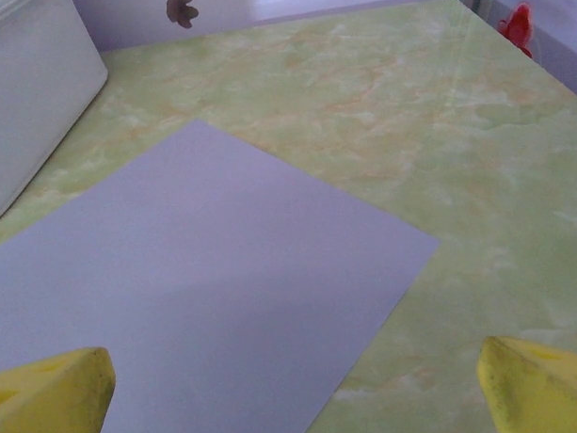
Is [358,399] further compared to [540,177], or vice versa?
[540,177]

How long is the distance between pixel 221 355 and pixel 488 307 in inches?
4.86

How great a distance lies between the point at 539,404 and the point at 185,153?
235 mm

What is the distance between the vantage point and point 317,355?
0.159m

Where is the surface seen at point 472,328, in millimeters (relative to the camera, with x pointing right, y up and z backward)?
(82, -49, -162)

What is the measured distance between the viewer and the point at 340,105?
10.99 inches

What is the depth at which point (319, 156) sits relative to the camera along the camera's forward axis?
24.3cm

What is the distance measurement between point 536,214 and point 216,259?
176 millimetres

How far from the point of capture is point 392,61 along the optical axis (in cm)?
31.6

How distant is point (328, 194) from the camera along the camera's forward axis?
0.220 m

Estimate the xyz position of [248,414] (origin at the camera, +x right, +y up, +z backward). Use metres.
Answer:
(-0.016, -0.079, -0.146)

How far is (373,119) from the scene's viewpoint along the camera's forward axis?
0.870 feet

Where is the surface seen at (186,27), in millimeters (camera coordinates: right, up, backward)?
(-110, 204, -393)

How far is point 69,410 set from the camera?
0.254 ft

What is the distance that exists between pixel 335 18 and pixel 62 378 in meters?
0.404

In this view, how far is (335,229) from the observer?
20.3 centimetres

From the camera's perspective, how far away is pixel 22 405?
6.5cm

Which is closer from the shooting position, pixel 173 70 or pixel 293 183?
pixel 293 183

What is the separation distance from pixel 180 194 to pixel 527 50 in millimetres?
364

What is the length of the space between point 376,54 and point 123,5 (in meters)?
0.259

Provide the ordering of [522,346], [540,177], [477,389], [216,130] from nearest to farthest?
[522,346] < [477,389] < [540,177] < [216,130]

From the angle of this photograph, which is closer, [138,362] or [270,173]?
[138,362]

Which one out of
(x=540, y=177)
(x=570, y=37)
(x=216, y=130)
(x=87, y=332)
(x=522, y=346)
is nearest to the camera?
(x=522, y=346)
